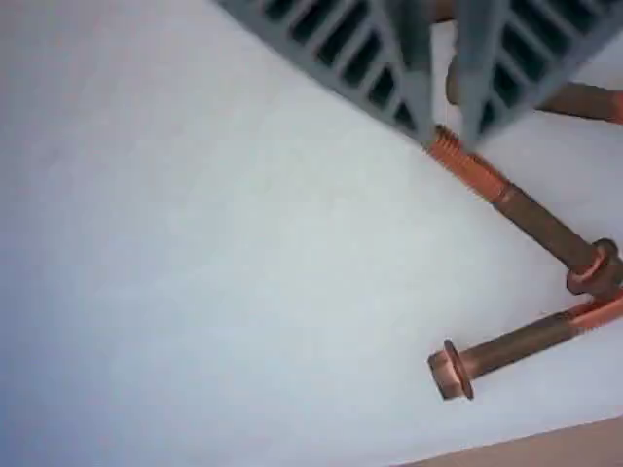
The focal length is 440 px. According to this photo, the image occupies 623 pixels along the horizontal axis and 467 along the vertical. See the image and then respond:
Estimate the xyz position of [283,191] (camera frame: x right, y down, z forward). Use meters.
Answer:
(-0.020, -0.031, 0.324)

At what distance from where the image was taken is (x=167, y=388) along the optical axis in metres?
0.278

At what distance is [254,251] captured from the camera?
0.309 meters

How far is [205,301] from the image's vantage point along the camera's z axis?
0.299 meters

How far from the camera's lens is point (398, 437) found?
24.2 centimetres

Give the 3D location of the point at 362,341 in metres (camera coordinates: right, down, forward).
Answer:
(0.031, 0.066, 0.268)

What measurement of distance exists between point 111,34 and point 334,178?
217 mm

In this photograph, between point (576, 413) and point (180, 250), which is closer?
point (576, 413)

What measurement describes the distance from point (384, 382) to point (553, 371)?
9.3 cm

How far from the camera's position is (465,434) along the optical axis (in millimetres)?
237

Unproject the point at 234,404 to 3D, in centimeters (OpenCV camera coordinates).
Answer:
(-4.6, 10.3, 26.6)

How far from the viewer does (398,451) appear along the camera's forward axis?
239 millimetres

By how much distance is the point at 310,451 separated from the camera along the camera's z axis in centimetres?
24.7

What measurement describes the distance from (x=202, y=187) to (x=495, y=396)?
0.792 feet

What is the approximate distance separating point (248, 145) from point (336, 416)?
0.203m

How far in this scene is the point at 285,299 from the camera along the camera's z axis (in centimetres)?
28.9

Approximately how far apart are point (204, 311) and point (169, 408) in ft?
0.203

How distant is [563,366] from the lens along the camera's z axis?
0.797ft

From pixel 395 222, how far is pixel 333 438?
14.0 centimetres
